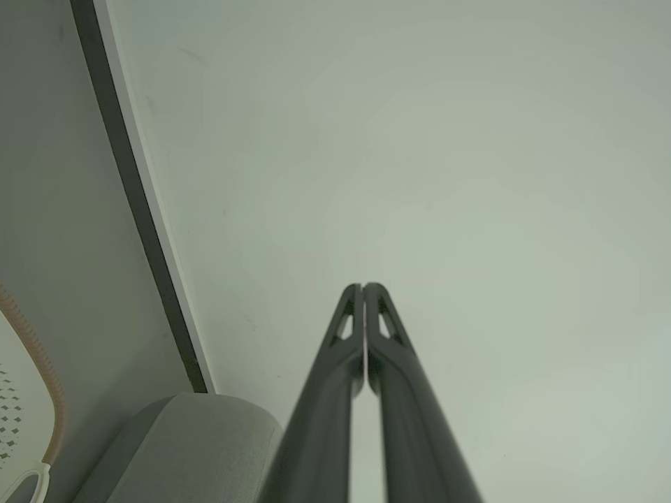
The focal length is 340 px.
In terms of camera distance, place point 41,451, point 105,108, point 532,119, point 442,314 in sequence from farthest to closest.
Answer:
point 442,314 → point 105,108 → point 532,119 → point 41,451

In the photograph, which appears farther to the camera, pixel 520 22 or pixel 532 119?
pixel 532 119

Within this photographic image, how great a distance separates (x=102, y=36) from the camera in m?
0.58

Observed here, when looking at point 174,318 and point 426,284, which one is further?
point 174,318

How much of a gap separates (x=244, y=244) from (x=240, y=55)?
35.8cm

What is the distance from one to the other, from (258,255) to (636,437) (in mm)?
1229

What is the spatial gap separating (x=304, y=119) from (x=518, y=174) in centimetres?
41.4

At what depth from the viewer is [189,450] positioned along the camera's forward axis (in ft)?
1.93

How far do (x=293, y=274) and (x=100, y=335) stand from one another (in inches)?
15.29

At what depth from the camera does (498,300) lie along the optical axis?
759 millimetres

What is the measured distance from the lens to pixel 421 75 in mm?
573

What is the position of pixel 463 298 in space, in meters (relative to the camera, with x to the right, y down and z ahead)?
(0.295, 0.109, 0.766)

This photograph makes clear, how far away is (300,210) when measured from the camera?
706 mm

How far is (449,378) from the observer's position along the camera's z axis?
2.899 feet

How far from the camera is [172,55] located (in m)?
0.60

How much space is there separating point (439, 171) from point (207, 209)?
1.562 feet

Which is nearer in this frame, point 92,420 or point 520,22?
point 520,22

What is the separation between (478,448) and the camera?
100.9cm

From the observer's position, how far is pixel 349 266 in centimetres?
75.6

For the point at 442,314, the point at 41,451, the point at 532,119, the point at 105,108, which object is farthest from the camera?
the point at 442,314

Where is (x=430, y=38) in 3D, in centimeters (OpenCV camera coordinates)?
(15.4, -34.4, 54.9)

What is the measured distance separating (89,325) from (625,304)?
1122 mm

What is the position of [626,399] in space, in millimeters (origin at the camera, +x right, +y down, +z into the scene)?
(810, 413, 858)
